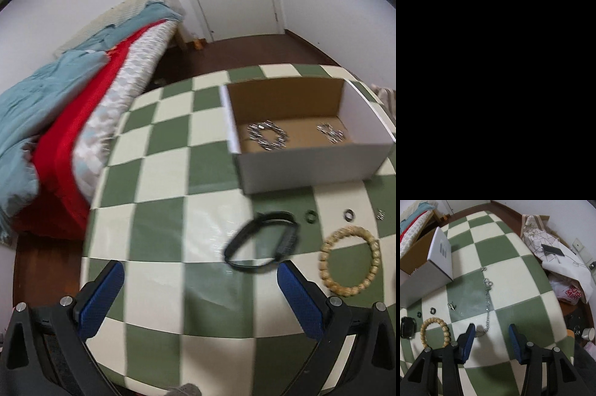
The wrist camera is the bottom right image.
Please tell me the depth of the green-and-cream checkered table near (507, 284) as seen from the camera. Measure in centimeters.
14.5
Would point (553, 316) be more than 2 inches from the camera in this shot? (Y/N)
Y.
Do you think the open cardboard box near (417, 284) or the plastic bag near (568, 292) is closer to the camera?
open cardboard box
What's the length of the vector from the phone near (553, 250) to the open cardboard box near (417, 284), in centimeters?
62.5
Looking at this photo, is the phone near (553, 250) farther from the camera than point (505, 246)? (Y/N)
Y.
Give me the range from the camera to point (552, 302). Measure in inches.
5.1
